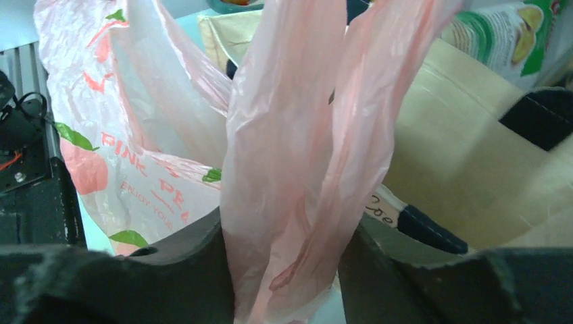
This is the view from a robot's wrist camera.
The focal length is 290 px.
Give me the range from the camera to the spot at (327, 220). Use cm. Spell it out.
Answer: ten centimetres
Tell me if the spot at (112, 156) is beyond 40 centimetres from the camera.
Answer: no
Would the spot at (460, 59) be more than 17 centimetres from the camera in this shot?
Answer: yes
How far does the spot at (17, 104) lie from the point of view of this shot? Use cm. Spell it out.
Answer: forty-nine centimetres
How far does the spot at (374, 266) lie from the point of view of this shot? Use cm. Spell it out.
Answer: seven centimetres
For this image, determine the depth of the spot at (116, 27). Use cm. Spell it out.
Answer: twenty-three centimetres
